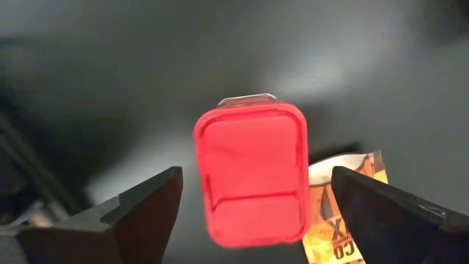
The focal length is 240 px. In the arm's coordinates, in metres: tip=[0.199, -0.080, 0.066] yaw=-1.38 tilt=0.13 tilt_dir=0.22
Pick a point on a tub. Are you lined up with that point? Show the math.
Tub: pixel (250, 172)
Going straight down, the gripper lands at: (258, 175)
Offset right in the image ~ -0.003 m
Offset up in the image ~ 0.004 m
Image right, in the arm's axes = (cos(yaw), sin(yaw)) = (cos(-1.38), sin(-1.38)) = (0.190, -0.982)
Image up, in the arm's axes = (-sin(yaw), cos(yaw)) = (0.982, 0.190)
Move = offset right * image right + offset up * image up = -0.003 * (0.190, -0.982) + 0.004 * (0.982, 0.190) = (0.003, 0.004) m
Target = tip + move = (0.199, -0.080) + (0.003, 0.004) = (0.202, -0.076) m
Distance to move = sqrt(0.003**2 + 0.004**2) = 0.005 m
Lined up (within 0.02 m)? 0.005 < 0.02, so yes
